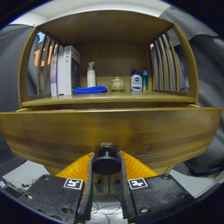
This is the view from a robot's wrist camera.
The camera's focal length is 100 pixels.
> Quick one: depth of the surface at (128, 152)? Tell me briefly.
Its depth is about 5.3 in.
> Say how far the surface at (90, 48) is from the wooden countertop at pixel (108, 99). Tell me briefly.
Straight line: 19.3 in.
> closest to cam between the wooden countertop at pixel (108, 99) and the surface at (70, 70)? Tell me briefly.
The wooden countertop at pixel (108, 99) is the nearer one.
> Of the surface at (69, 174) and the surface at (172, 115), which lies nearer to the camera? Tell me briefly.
The nearer one is the surface at (69, 174).
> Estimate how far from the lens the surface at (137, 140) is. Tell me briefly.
Depth: 5.2 in.
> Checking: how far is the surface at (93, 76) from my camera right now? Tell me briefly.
Approximately 19.2 in.
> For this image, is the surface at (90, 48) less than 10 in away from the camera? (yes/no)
No
